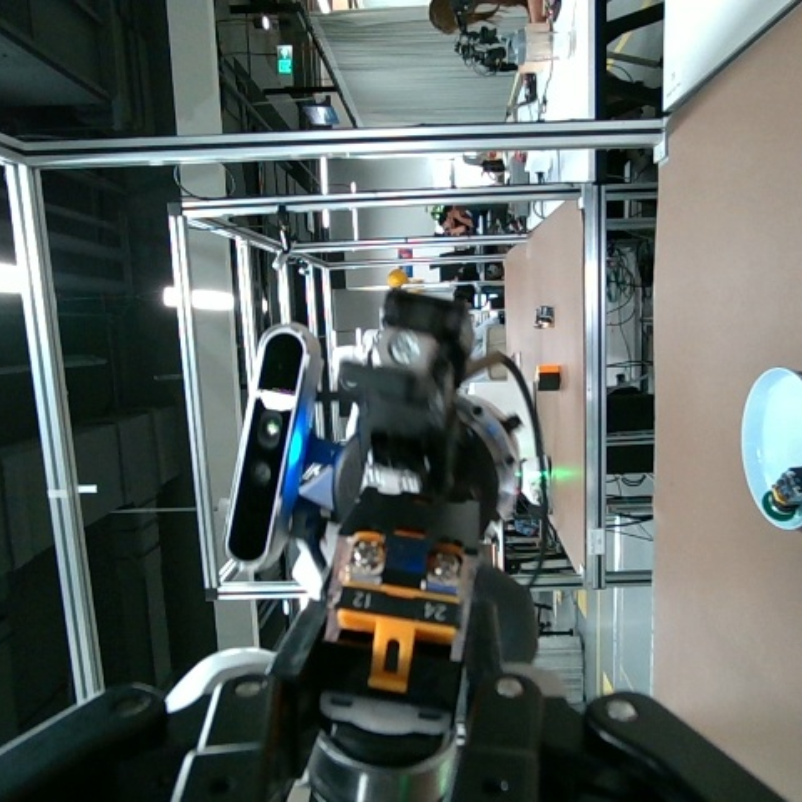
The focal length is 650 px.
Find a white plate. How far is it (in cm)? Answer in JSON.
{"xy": [791, 425], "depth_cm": 74.8}
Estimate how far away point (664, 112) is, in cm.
115.4
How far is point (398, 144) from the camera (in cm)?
120.8
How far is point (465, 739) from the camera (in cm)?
10.2
